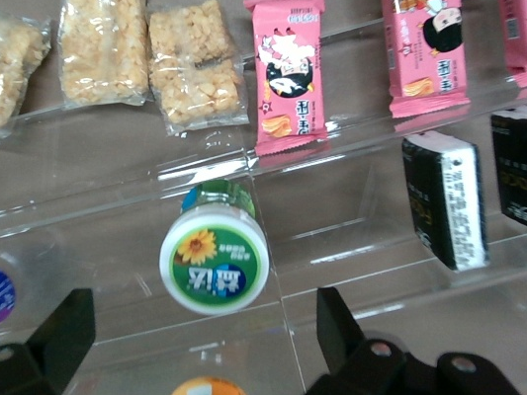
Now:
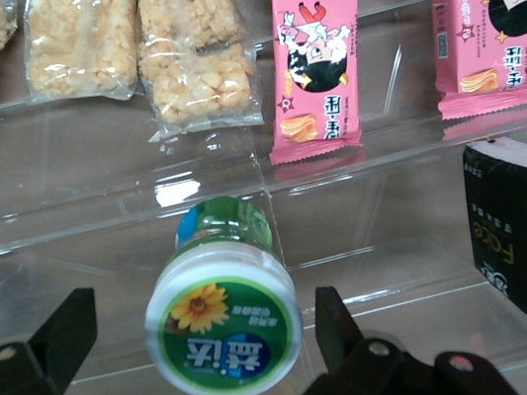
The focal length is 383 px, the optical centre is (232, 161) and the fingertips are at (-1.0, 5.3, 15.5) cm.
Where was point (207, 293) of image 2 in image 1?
[201, 236]
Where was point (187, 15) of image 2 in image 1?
[187, 37]
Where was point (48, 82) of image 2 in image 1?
[79, 92]
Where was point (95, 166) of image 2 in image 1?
[114, 160]
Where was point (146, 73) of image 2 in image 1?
[156, 84]
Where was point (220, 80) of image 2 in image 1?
[214, 89]
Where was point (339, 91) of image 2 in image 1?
[307, 96]
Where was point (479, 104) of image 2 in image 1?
[422, 105]
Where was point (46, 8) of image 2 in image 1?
[75, 33]
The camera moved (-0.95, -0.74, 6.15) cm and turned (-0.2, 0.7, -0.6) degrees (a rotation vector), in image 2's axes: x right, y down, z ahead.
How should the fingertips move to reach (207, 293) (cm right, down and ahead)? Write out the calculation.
Match in image 1: (201, 236)
Lens distortion: small
With the camera's turn undone = (201, 236) rotated by (0.2, -0.7, 0.6) degrees = (196, 234)
Disparity in y = 234 - 293 = -59 px
Pixels from centre = 234 - 161 = 73 px
Depth = (focal length * move down - pixels from centre * move ahead) / disparity = (383 * (-0.74) - 73 * 6.15) / (-59) = (-283.42 - 448.95) / (-59) = -732.37 / (-59) = 12.4 cm
Right of the camera = (x - centre x) * depth / focal length = (207 - 232) * 12.4 / 383 = -0.8 cm
Down from the camera = (y - centre y) * depth / focal length = (293 - 161) * 12.4 / 383 = 4.3 cm
From the fingertips = (right, down, depth) - fingertips = (-0.8, 4.3, 12.4) - (-1.0, 5.3, 15.5) = (0.2, -1.0, -3.1) cm
Between the fingers? maybe
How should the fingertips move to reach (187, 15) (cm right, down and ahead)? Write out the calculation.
Match in image 1: (187, 37)
Lens distortion: small
With the camera's turn undone = (187, 37) rotated by (0.2, -0.7, 0.6) degrees = (184, 35)
Disparity in y = 35 - 15 = 20 px
Pixels from centre = 35 - 161 = -126 px
Depth = (focal length * move down - pixels from centre * move ahead) / disparity = (383 * (-0.74) - (-126) * 6.15) / 20 = (-283.42 - (-774.9)) / 20 = 491.48 / 20 = 24.6 cm
Right of the camera = (x - centre x) * depth / focal length = (187 - 232) * 24.6 / 383 = -2.9 cm
Down from the camera = (y - centre y) * depth / focal length = (15 - 161) * 24.6 / 383 = -9.4 cm
From the fingertips = (right, down, depth) - fingertips = (-2.9, -9.4, 24.6) - (-1.0, 5.3, 15.5) = (-1.9, -14.7, 9.1) cm
Between the fingers? no
